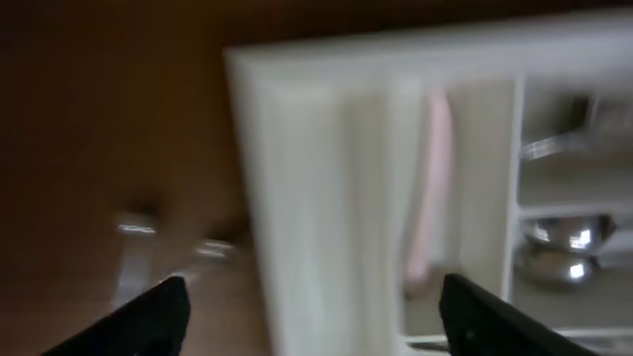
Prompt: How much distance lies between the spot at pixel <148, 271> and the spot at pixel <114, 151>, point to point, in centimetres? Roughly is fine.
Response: Just about 11 centimetres.

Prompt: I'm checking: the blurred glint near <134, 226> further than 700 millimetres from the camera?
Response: No

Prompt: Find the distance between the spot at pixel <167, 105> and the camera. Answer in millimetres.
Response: Roughly 260 millimetres from the viewpoint.

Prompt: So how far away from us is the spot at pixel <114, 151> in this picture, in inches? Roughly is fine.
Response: I'd say 11 inches.

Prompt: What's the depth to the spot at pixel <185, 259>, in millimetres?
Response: 294 millimetres, roughly.

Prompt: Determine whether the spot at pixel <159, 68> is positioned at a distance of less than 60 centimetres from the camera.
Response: Yes

